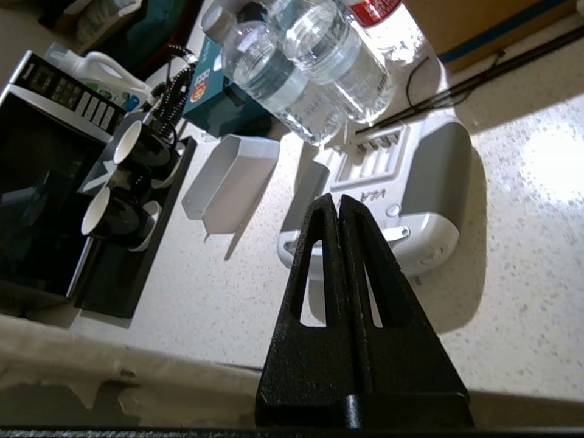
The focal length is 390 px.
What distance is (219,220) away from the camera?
0.556 m

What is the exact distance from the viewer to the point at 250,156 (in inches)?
22.27

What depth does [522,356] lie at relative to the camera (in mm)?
262

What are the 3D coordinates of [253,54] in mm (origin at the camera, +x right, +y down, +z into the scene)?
(-44, -188, 447)

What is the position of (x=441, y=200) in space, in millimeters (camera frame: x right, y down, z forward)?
(114, -14, 296)

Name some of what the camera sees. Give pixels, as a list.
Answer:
- speckled worktop (539,274)

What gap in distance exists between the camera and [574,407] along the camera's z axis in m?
0.232

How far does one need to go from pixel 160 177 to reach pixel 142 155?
68 millimetres

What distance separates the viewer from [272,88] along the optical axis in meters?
0.465

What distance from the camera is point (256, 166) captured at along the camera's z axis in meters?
0.570

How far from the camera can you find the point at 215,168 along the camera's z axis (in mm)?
620

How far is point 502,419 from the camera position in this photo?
0.256 meters
